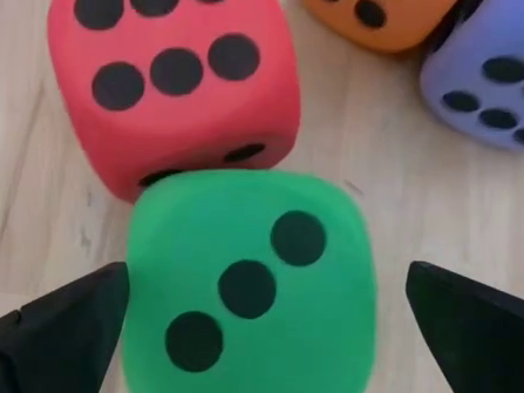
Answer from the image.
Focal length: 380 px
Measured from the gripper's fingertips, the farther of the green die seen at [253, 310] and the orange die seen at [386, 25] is the orange die.
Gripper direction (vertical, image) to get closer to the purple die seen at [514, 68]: up.
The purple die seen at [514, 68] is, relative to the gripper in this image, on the right.
